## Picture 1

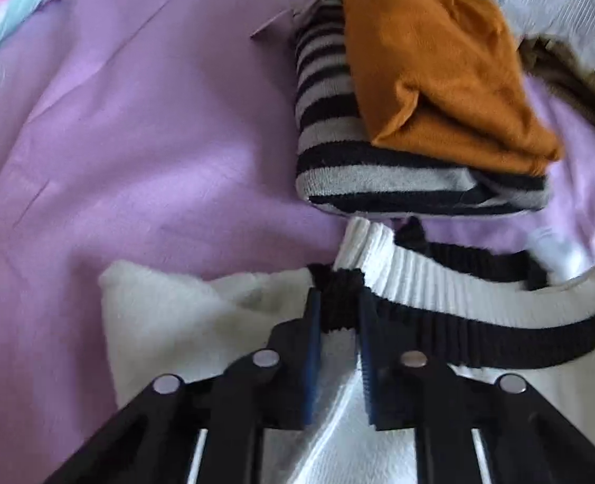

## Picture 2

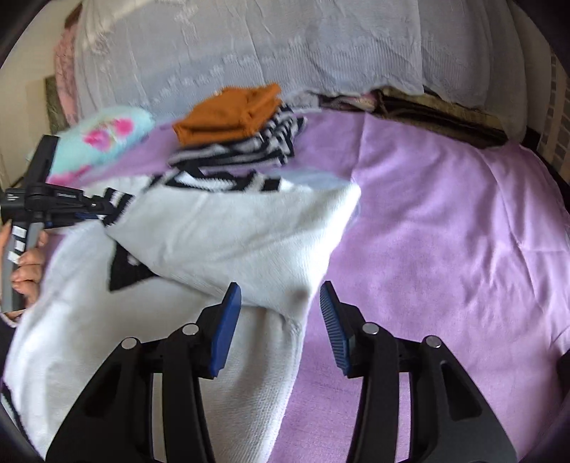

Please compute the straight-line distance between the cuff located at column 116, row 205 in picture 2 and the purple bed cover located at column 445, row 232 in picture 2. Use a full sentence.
The purple bed cover located at column 445, row 232 in picture 2 lies at a distance from the cuff located at column 116, row 205 in picture 2 of about 42.8 centimetres.
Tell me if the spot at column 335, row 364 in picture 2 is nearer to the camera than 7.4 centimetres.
no
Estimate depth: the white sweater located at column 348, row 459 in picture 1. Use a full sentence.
Along the camera's viewing axis, the white sweater located at column 348, row 459 in picture 1 is 10.5 centimetres out.
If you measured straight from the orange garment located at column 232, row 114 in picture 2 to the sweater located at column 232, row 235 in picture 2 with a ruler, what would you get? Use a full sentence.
Measured in 3D, the distance from the orange garment located at column 232, row 114 in picture 2 to the sweater located at column 232, row 235 in picture 2 is 21.4 centimetres.
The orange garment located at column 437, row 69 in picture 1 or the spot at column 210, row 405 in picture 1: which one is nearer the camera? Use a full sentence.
Of the orange garment located at column 437, row 69 in picture 1 and the spot at column 210, row 405 in picture 1, the one in front from the camera's view is the spot at column 210, row 405 in picture 1.
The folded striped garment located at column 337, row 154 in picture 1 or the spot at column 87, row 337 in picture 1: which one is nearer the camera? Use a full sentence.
Of the folded striped garment located at column 337, row 154 in picture 1 and the spot at column 87, row 337 in picture 1, the lower depth value goes to the spot at column 87, row 337 in picture 1.
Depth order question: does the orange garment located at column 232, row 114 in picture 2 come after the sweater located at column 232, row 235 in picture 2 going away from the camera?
yes
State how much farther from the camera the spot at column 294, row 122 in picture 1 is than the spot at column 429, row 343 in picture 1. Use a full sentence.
How much farther the spot at column 294, row 122 in picture 1 is than the spot at column 429, row 343 in picture 1 from the camera: 6.8 centimetres.
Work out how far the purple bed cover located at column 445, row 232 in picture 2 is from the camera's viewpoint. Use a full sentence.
From the lens, the purple bed cover located at column 445, row 232 in picture 2 is about 19.0 centimetres away.
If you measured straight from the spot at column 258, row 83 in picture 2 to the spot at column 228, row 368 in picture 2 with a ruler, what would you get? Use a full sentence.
The distance of the spot at column 258, row 83 in picture 2 from the spot at column 228, row 368 in picture 2 is about 69.7 centimetres.
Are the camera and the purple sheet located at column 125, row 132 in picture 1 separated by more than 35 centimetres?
no
